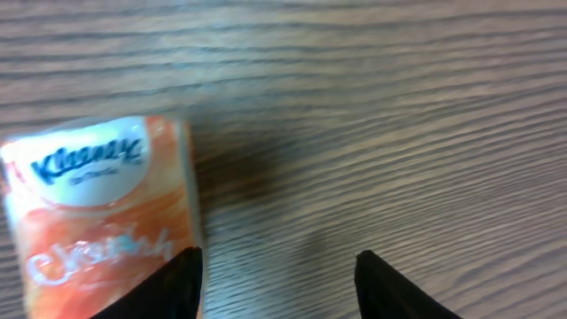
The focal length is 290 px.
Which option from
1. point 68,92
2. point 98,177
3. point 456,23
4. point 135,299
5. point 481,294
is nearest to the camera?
point 135,299

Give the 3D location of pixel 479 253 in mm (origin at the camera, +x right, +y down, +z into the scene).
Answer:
(109, 53, 157)

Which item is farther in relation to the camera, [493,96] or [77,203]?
[493,96]

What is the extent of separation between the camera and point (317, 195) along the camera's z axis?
13.2 centimetres

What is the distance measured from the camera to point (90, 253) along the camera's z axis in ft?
0.292

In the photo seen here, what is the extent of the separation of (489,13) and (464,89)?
0.039 metres

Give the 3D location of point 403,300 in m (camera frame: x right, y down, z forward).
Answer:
(0.026, 0.030, 0.061)

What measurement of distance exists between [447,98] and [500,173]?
53 mm

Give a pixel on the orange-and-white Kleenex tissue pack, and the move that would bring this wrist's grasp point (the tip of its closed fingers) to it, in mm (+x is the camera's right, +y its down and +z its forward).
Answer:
(97,213), offset (-55, -18, -8)

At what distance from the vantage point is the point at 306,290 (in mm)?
137

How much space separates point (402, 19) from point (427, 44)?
1.7 centimetres

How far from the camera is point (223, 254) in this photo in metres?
0.125

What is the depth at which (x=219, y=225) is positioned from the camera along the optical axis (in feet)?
0.405

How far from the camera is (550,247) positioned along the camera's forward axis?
0.168 metres

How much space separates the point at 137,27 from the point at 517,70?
0.182 metres

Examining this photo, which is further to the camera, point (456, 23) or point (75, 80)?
point (456, 23)

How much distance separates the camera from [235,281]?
5.05 inches

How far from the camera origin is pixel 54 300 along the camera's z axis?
0.294 ft
